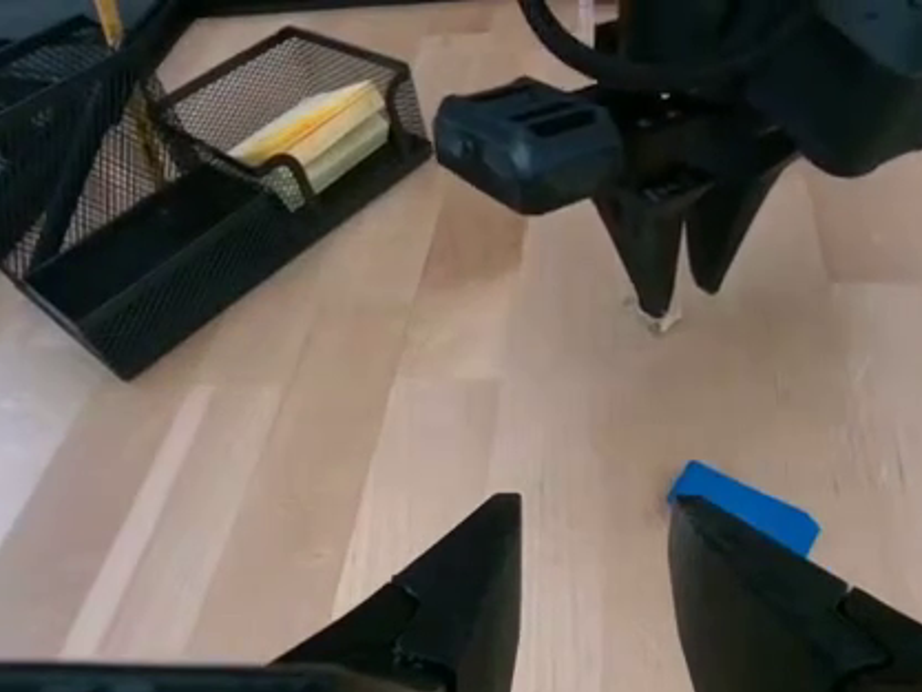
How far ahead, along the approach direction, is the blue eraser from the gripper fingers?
Approx. 119 millimetres.
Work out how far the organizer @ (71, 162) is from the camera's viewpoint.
Approx. 323 millimetres.
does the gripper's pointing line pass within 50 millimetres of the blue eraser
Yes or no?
No.
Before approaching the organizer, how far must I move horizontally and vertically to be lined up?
221 millimetres left, 49 millimetres up.
